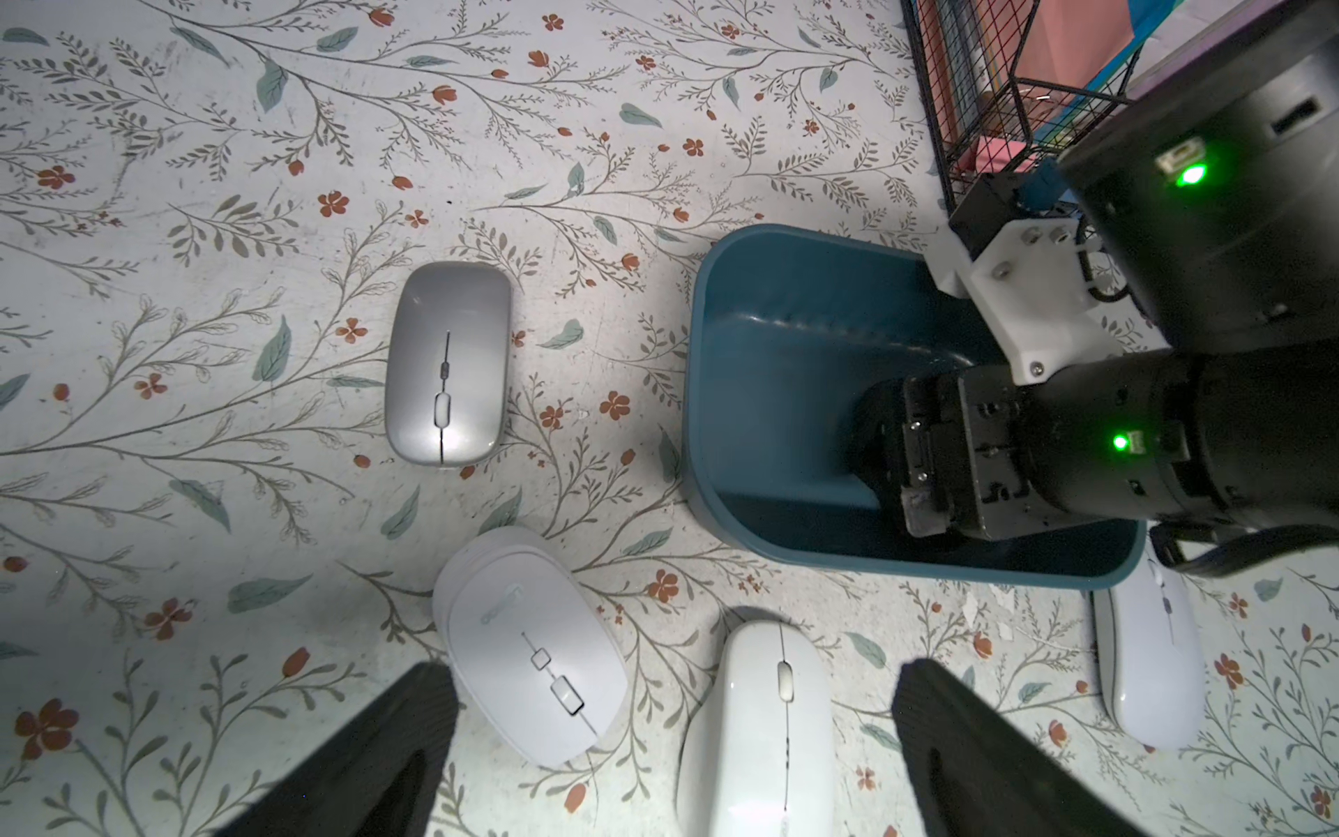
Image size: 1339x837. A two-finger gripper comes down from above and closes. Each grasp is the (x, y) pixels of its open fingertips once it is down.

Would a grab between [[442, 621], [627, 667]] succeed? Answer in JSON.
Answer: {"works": false, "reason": "finger_hits_object"}

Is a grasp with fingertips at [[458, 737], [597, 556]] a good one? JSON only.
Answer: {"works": true}

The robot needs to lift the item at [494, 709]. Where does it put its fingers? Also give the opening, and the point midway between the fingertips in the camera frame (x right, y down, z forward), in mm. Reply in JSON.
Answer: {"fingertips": [[453, 709], [600, 575]], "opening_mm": 80, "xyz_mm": [-63, 95, 216]}

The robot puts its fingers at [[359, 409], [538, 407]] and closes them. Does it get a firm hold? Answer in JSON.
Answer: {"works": true}

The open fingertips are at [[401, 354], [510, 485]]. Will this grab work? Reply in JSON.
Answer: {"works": false, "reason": "finger_hits_object"}

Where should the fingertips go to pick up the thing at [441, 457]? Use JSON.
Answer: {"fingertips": [[377, 360], [533, 368]]}

